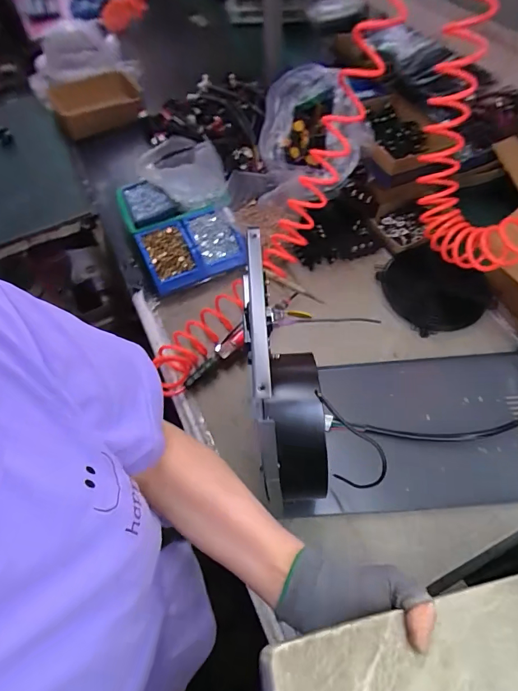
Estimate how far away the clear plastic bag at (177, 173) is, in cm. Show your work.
Endpoints: (138, 173), (224, 173)
Physical size ≈ 20.0 cm
Apparent size = 224 - 138 = 86 px
Focal length ≈ 400 px
Distance from the camera = focal length · physical size / apparent size = 400 · 20.0 / 86 = 93.0 cm
